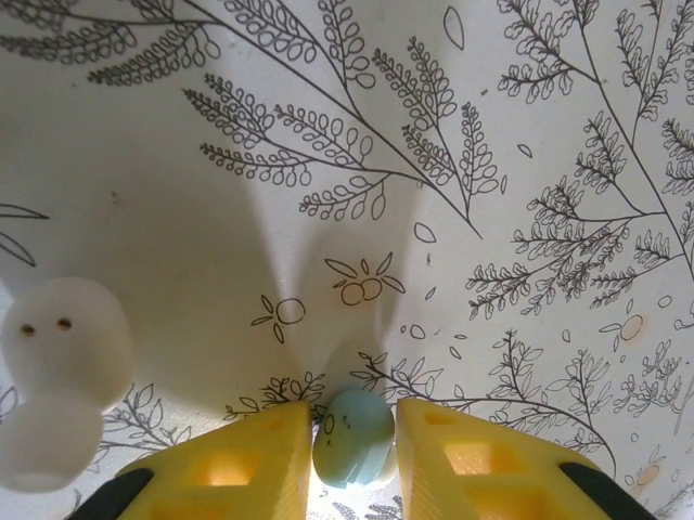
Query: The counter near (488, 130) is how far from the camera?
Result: Roughly 3.2 in.
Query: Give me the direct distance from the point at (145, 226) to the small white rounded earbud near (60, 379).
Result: I get 0.9 in.
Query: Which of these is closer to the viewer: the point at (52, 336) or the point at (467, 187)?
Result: It's the point at (52, 336).
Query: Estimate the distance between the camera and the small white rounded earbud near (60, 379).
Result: The depth is 2.2 in.
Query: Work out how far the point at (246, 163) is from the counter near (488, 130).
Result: Approximately 1.8 in.
